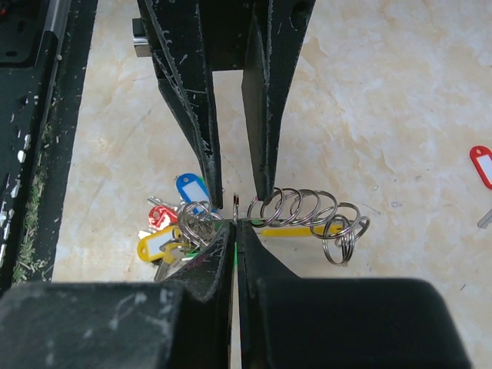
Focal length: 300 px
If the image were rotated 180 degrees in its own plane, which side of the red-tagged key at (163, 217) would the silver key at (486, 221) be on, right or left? Left
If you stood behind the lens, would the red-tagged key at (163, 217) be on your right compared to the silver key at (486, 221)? No
